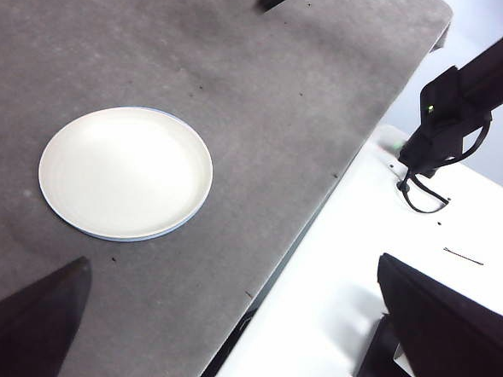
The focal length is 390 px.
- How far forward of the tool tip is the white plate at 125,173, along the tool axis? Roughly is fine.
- 14 inches or so.
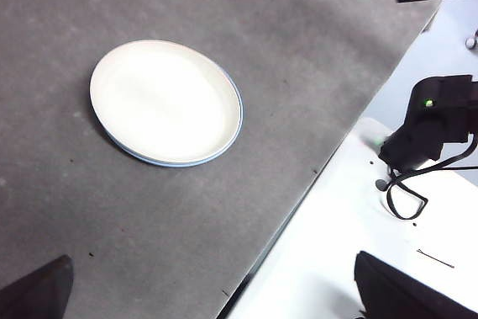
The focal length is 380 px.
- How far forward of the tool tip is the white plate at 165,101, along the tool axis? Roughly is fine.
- 17 inches or so.
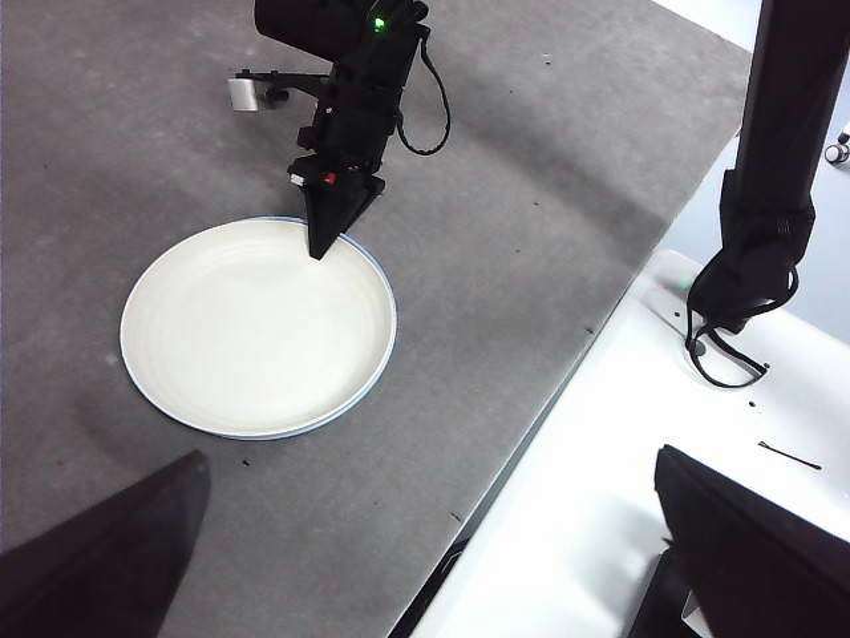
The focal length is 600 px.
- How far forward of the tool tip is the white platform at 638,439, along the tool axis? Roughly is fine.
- 13 inches or so.
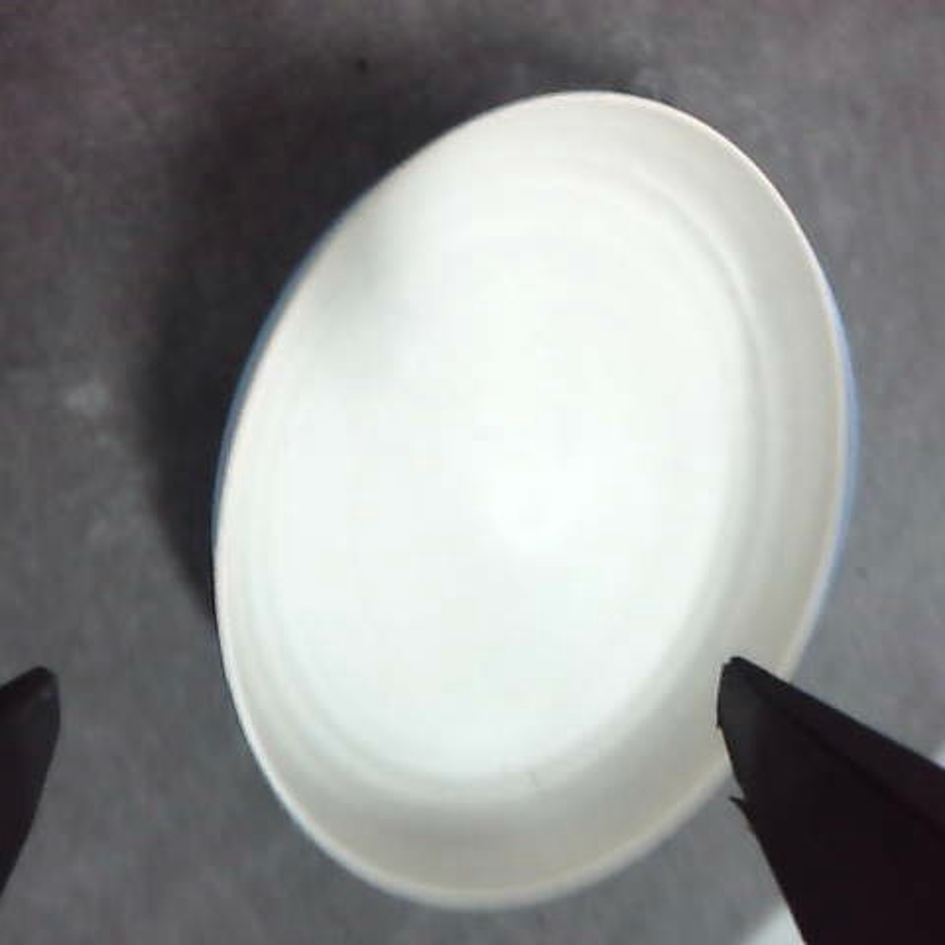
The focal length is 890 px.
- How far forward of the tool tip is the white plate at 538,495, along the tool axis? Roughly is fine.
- 5 inches or so.
